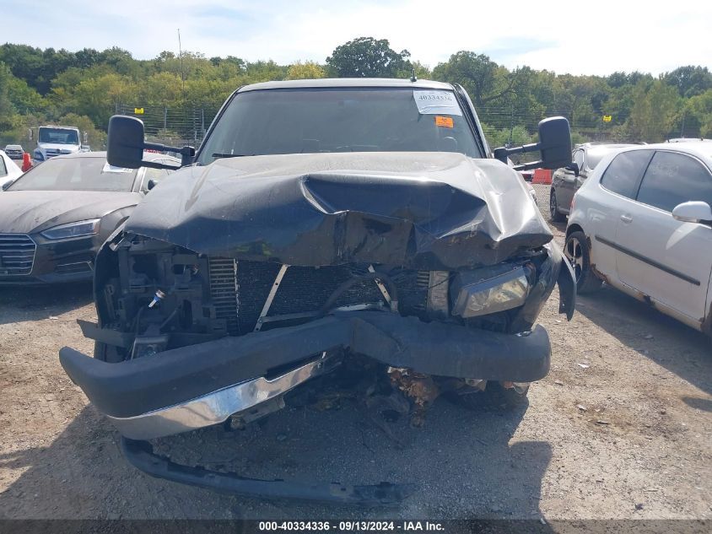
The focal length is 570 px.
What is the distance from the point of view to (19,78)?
71906 mm

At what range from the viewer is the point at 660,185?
17.3 ft

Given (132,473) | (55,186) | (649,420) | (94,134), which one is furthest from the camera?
(94,134)

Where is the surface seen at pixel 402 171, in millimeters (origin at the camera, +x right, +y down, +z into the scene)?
(226, -461, 2776)

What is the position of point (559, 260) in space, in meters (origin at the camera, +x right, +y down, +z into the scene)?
(1.02, -0.03, 2.87)

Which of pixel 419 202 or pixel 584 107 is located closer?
pixel 419 202

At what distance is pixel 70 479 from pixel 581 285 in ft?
17.3

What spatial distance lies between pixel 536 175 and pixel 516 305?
17.7 metres

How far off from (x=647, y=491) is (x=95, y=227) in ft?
18.1

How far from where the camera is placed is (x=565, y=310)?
3147mm

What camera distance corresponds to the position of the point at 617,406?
3.88 meters

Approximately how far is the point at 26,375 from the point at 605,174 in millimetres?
5822

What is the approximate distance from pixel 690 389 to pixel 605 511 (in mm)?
1867

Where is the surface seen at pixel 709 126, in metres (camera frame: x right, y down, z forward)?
(23.58, -9.33, 38.24)

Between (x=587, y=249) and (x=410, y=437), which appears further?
(x=587, y=249)

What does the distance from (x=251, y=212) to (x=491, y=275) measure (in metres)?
1.09

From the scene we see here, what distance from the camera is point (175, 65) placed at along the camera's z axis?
5746cm

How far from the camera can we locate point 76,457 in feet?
10.4

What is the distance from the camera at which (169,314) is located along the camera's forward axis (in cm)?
275

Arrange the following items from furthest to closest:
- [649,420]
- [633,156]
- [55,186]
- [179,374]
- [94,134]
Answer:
[94,134]
[55,186]
[633,156]
[649,420]
[179,374]

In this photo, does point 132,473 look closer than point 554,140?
Yes

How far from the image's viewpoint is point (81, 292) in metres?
6.47

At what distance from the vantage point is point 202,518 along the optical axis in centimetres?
266
